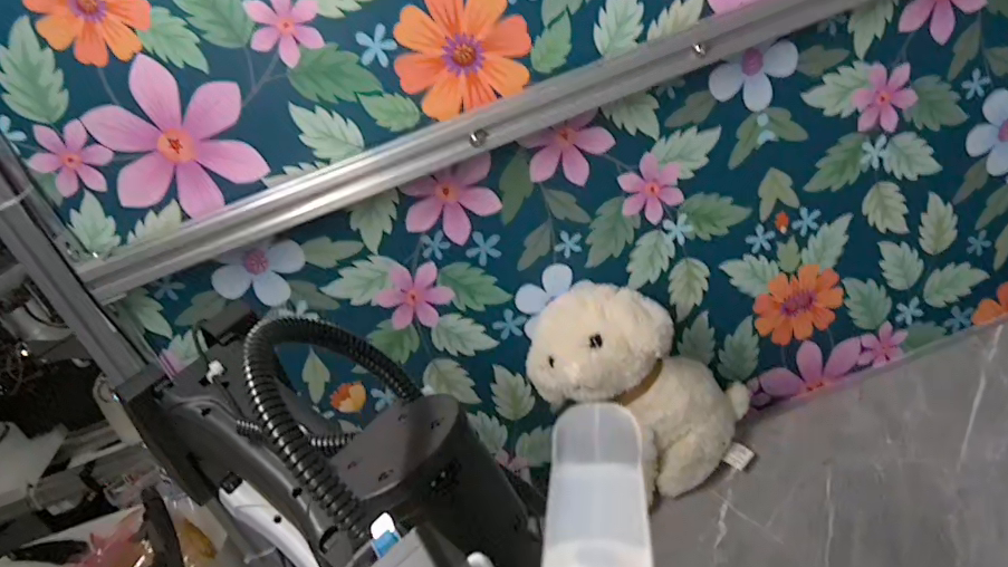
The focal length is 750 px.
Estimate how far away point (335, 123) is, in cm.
65.7
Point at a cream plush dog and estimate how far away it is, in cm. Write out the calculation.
Position in the image: (603, 334)
Opposite edges: (548, 305), (722, 455)
Size in the image = √((722 - 548)² + (455 - 305)²) = 230 px
Physical size ≈ 22.7 cm
Depth = focal length · physical size / size in the image = 750 · 22.7 / 230 = 74.0 cm
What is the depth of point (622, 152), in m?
0.72
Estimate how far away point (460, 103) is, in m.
0.67
